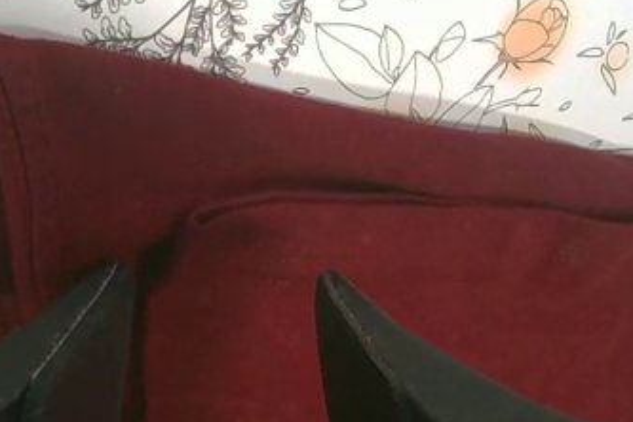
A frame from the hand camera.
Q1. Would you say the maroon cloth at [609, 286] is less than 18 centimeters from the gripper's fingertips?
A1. Yes.

